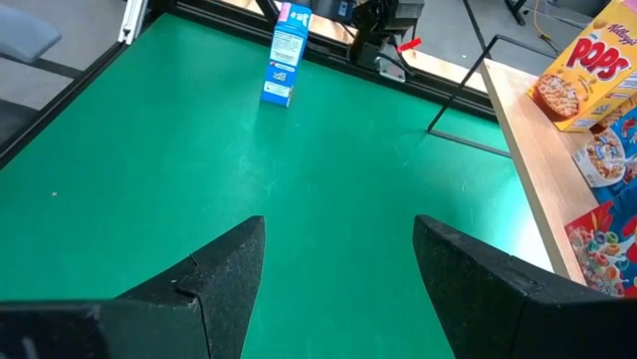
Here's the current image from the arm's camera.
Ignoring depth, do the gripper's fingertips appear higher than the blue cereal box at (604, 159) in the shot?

No.

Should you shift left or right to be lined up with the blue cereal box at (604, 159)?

Right.

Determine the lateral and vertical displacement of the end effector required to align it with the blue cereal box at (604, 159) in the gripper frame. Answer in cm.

27.6 cm to the right / 3.9 cm down.

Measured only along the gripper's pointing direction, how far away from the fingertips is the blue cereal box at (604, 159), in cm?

About 20.9 cm.

